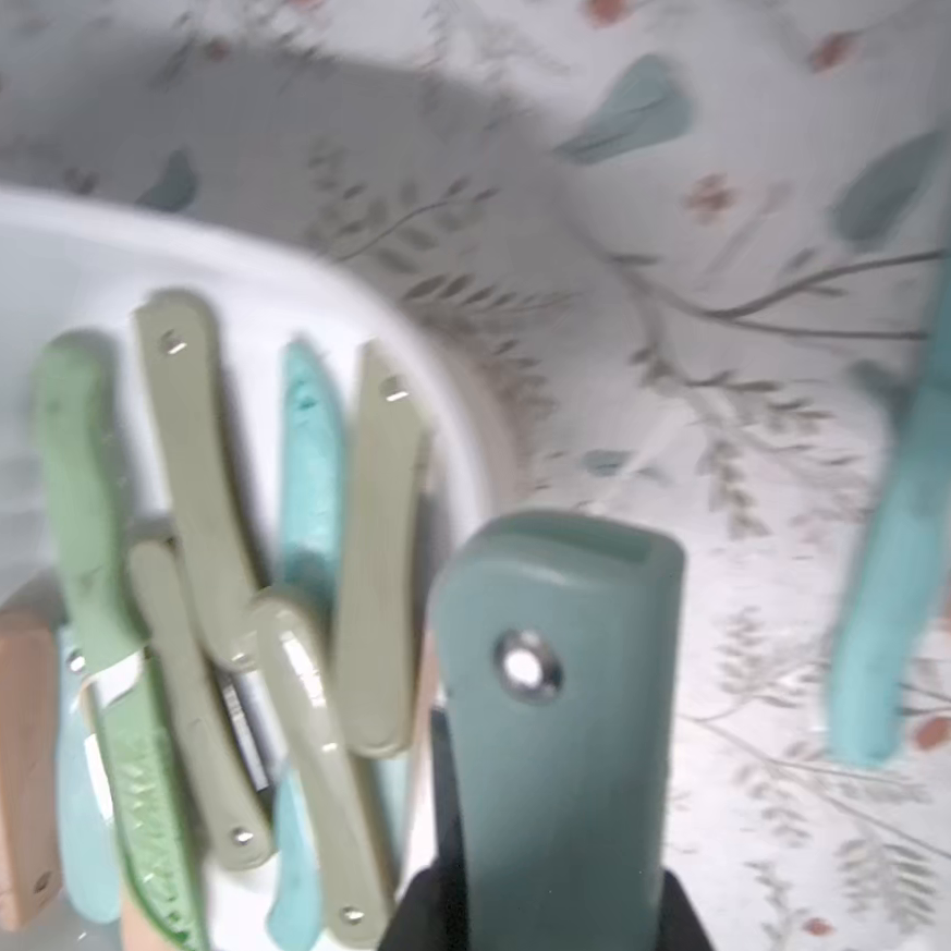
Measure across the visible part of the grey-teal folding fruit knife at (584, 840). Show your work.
Physical span ≈ 2.1 cm
Endpoints: (462, 833), (662, 846)
Span in the image = √((662 − 462)² + (846 − 833)²) = 200 px
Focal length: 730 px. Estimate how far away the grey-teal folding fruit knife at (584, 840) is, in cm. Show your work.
Depth = focal length × physical span / span in the image = 730 × 2.1 / 200 = 7.7 cm
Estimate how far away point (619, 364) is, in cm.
18.5
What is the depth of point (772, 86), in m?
0.168
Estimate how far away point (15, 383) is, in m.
0.197
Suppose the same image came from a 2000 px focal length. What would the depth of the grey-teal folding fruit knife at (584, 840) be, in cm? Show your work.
Depth = focal length × physical span / span in the image = 2000 × 2.1 / 200 = 21.0 cm
